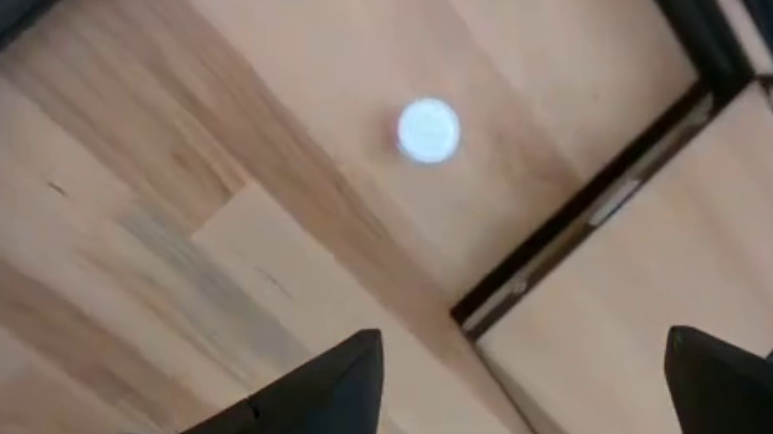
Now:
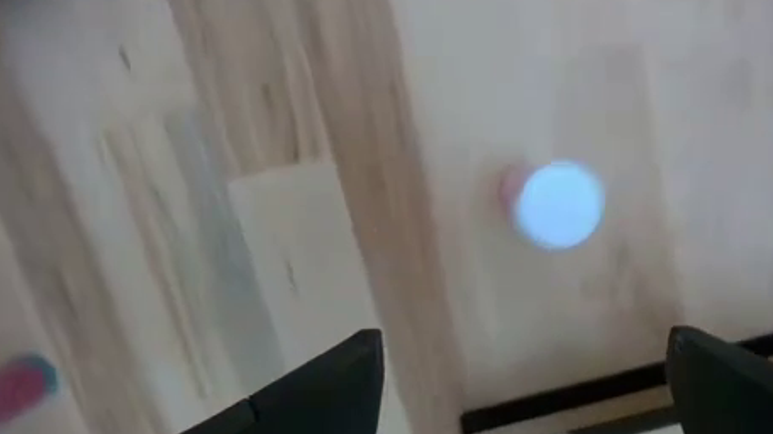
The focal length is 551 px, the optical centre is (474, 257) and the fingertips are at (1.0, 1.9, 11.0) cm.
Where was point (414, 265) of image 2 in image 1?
[358, 225]
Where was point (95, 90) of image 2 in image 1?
[51, 224]
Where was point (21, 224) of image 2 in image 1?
[57, 349]
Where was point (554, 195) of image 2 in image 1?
[422, 123]
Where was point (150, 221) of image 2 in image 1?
[147, 295]
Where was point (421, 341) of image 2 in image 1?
[395, 278]
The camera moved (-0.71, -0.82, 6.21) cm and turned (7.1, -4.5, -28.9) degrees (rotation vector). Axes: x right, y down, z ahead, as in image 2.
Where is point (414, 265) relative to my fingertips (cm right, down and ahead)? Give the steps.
Same point in image 1: (358, 225)
Lens distortion: small, but the shift is too small to rely on once the turn is undone
Estimated depth ≈ 23.1 cm
Right of the camera = (x − centre x) × depth ÷ focal length = (414 − 474) × 23.1 ÷ 551 = -2.5 cm
Down from the camera = (y − centre y) × depth ÷ focal length = (265 − 257) × 23.1 ÷ 551 = 0.3 cm
From the fingertips = (right, down, depth) − fingertips = (-2.5, 0.3, 23.1) − (1.0, 1.9, 11.0) = (-3.5, -1.6, 12.1) cm
If I closed now, would that point be between the fingertips? no
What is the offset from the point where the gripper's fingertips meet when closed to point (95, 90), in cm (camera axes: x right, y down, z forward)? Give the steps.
Same point in image 1: (51, 224)
Lens distortion: small
With the camera's turn undone = (51, 224) rotated by (-7.1, 4.5, 28.9) degrees = (169, 113)
Shift in x = 169 − 95 = 74 px
Pixels from centre = 169 − 474 = -305 px
Depth = (focal length × move right − pixels from centre × move ahead) ÷ shift = (551 × (-0.71) − (-305) × 6.21) ÷ 74 = (-391.21 − (-1894.05)) ÷ 74 = 1502.84 ÷ 74 = 20.3 cm
Right of the camera ≈ -14.2 cm
Down from the camera ≈ -6.2 cm
From the fingertips = (right, down, depth) − fingertips = (-14.2, -6.2, 20.3) − (1.0, 1.9, 11.0) = (-15.2, -8.1, 9.3) cm
If I closed now, would that point be between the fingertips? no
